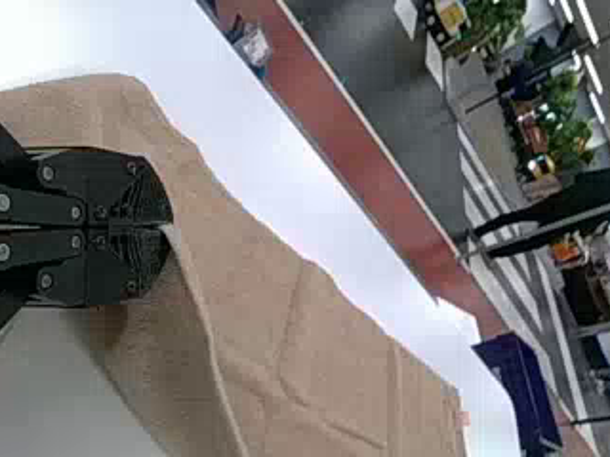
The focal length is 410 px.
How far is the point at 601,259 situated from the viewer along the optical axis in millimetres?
8060

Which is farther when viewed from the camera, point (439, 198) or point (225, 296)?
point (439, 198)

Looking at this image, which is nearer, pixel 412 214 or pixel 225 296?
pixel 225 296

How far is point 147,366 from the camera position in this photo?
0.926ft

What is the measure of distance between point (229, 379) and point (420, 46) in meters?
6.828

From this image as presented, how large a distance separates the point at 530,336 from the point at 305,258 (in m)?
5.207

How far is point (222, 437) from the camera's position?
29.6cm

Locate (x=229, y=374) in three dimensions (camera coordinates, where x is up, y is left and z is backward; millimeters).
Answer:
(-122, 63, -347)

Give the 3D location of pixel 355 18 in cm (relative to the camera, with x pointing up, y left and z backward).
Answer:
(211.9, -50.7, -411.0)

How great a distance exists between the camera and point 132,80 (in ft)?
1.232

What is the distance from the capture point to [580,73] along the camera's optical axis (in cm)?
969.2

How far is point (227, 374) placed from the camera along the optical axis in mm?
346

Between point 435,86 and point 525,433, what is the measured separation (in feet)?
16.670

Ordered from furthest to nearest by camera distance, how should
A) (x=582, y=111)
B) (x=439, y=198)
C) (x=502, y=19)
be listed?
(x=582, y=111), (x=502, y=19), (x=439, y=198)

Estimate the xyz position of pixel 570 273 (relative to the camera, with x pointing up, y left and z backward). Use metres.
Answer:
(-0.889, -5.272, -8.049)

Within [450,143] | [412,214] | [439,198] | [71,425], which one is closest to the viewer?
[71,425]

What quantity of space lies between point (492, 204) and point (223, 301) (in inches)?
243.76

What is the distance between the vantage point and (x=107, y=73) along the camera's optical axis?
367 mm

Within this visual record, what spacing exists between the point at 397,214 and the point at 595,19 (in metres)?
7.722

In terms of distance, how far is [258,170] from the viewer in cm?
49.3

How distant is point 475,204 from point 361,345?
5.009 meters

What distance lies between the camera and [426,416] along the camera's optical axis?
1.897 ft

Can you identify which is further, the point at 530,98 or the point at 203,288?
the point at 530,98
